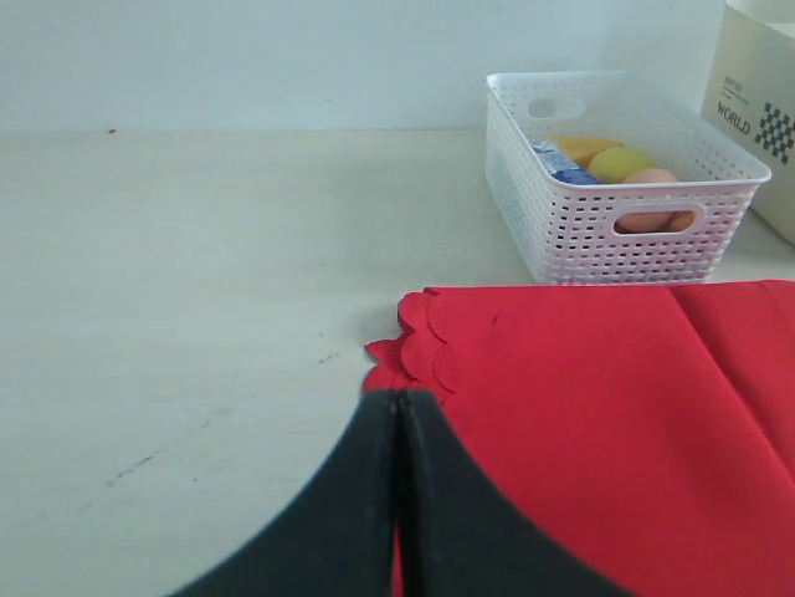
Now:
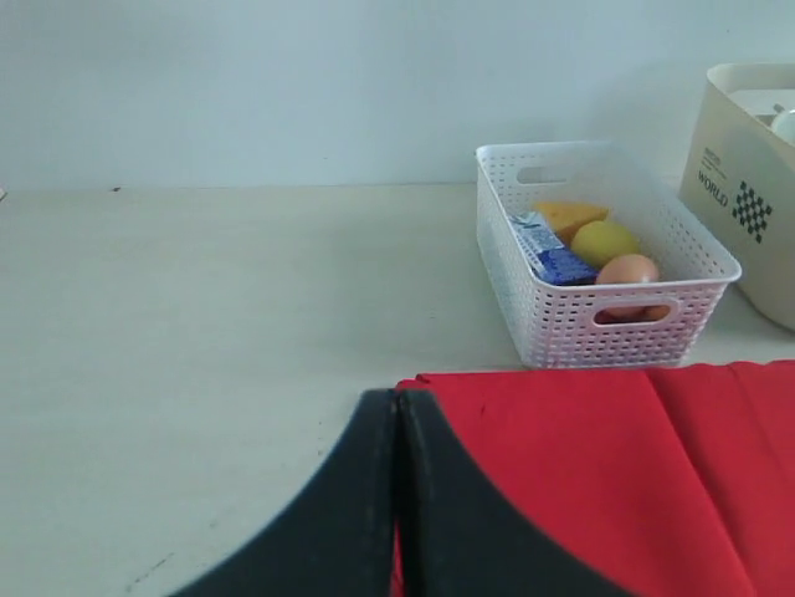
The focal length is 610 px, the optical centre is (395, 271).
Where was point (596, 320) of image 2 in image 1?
[617, 228]
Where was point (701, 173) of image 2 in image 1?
[720, 104]
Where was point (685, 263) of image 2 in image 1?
[707, 177]
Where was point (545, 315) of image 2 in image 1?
[562, 222]
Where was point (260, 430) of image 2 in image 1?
[257, 342]
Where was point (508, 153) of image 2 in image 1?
[519, 83]
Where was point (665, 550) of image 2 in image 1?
[696, 452]
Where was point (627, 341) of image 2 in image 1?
[649, 255]
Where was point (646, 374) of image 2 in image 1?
[670, 290]
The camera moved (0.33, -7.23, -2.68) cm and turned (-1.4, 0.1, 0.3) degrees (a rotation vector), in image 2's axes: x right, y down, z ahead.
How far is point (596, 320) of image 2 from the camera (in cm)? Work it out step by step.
Same point in image 1: (617, 228)
Lens distortion: small
Without the rotation = (617, 228) rotated by (1.4, -0.1, -0.3) degrees = (616, 212)
Shift in y = 212 - 320 = -108 px
Pixels from centre = 212 - 271 = -59 px
Depth = (focal length * move down - pixels from centre * move ahead) / shift = (610 * (-7.23) - (-59) * (-2.68)) / (-108) = (-4410.3 - 158.12) / (-108) = -4568.42 / (-108) = 42.3 cm
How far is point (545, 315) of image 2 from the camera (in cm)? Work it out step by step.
Same point in image 1: (562, 222)
Lens distortion: small
Without the rotation = (562, 222) rotated by (1.4, -0.1, -0.3) degrees = (561, 206)
Shift in y = 206 - 315 = -109 px
Pixels from centre = 206 - 271 = -65 px
Depth = (focal length * move down - pixels from centre * move ahead) / shift = (610 * (-7.23) - (-65) * (-2.68)) / (-109) = (-4410.3 - 174.2) / (-109) = -4584.5 / (-109) = 42.1 cm
